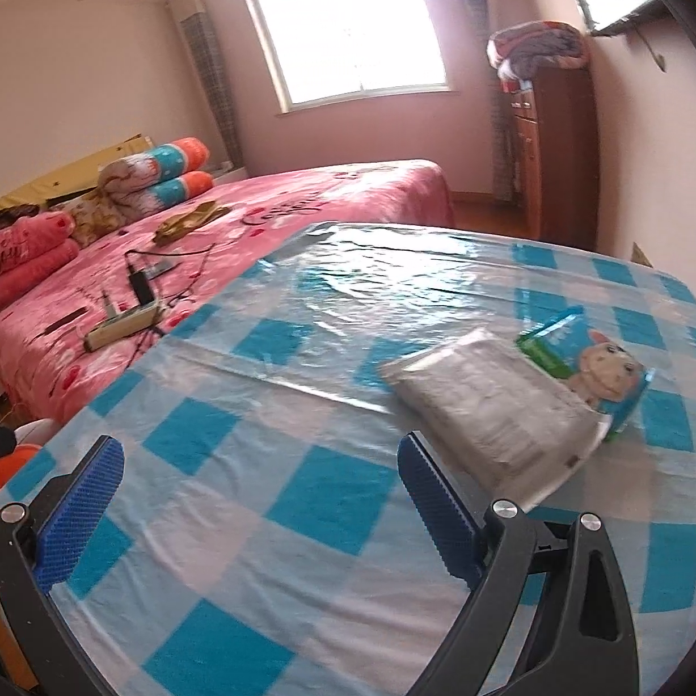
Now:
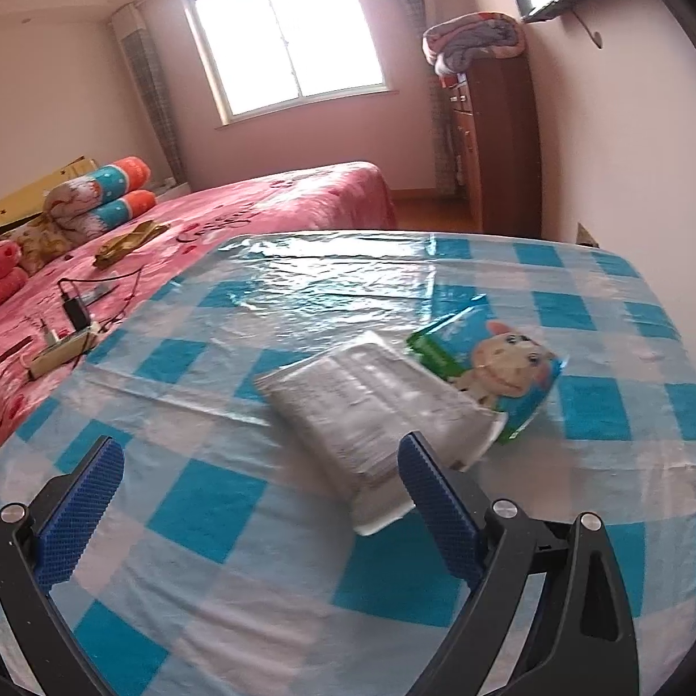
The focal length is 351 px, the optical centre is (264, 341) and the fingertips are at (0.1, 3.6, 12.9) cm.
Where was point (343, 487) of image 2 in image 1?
[484, 476]
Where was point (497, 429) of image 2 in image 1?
[603, 429]
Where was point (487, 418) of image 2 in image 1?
[594, 419]
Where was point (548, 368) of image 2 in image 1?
[639, 378]
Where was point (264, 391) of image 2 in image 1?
[389, 379]
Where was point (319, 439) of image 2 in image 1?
[458, 429]
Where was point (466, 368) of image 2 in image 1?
[574, 372]
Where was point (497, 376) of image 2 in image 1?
[600, 381]
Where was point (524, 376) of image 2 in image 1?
[622, 383]
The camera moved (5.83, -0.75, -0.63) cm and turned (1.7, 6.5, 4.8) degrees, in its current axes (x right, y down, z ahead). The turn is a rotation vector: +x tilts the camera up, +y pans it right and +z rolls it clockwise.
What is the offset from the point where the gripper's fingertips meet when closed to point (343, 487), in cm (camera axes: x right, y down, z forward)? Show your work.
Same point in image 1: (484, 476)
Lens distortion: too large to triangulate
Depth ≈ 15.4 cm
Right of the camera ≈ 3.7 cm
Down from the camera ≈ 7.0 cm
From the fingertips = (right, down, depth) - fingertips = (3.7, 7.0, 15.4) - (0.1, 3.6, 12.9) = (3.6, 3.4, 2.5) cm
Would the fingertips close on that exact spot? no
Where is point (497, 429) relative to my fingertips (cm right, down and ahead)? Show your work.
Same point in image 1: (603, 429)
Lens distortion: too large to triangulate
Depth ≈ 14.3 cm
Right of the camera ≈ 11.6 cm
Down from the camera ≈ 4.4 cm
From the fingertips = (right, down, depth) - fingertips = (11.6, 4.4, 14.3) - (0.1, 3.6, 12.9) = (11.5, 0.8, 1.4) cm
Would the fingertips close on that exact spot? no
